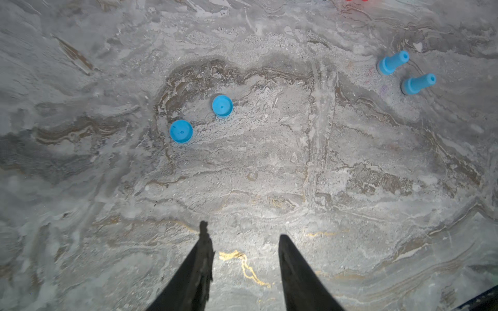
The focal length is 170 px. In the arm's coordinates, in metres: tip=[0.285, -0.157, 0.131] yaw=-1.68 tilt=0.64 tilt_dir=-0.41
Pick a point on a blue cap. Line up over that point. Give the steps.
Blue cap: at (180, 130)
Going straight down, the gripper lands at: (223, 205)
Gap right in the picture: about -0.052 m
Gap up in the picture: about 0.084 m
Picture right, in the arm's axes = (cos(yaw), sin(yaw)) = (cos(-1.68), sin(-1.68)) = (-0.109, -0.994)
Picture up, in the arm's axes = (-sin(yaw), cos(yaw)) = (0.994, -0.109)
Move = gap right * picture right + gap up * picture up = -0.052 * (-0.109, -0.994) + 0.084 * (0.994, -0.109) = (0.089, 0.043) m
Goal = tip + move = (0.285, -0.157) + (0.089, 0.043) = (0.374, -0.114) m
Length of the move = sqrt(0.089^2 + 0.043^2) = 0.099 m
Lined up to begin with (within 0.02 m)? 0.099 >= 0.02, so no
